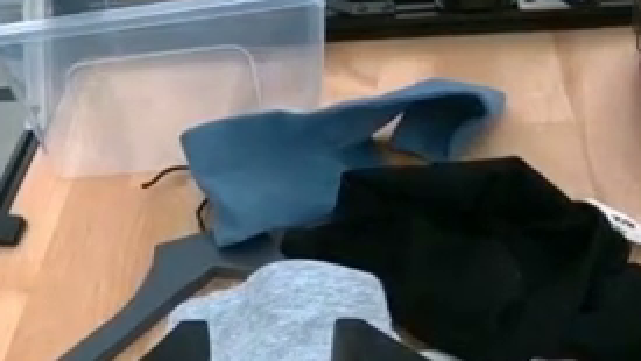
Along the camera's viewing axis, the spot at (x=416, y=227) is 449 millimetres out.
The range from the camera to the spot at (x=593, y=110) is 605 millimetres.
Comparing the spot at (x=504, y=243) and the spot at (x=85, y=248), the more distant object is the spot at (x=85, y=248).
